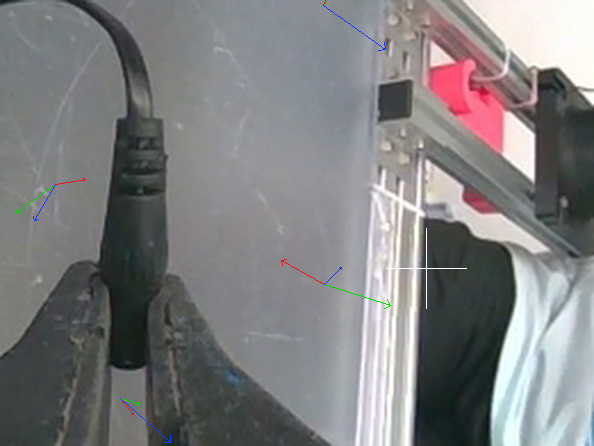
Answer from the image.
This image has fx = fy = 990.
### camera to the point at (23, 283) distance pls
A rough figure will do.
44cm.

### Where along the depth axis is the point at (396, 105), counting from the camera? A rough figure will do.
77cm.

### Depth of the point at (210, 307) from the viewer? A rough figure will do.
57cm.

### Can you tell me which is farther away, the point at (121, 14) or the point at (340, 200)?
The point at (340, 200).

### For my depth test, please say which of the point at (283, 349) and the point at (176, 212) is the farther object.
The point at (283, 349).

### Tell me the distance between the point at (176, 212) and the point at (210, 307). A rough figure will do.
6cm.

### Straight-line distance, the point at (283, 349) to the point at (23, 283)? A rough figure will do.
22cm.

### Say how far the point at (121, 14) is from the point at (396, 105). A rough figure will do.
30cm.

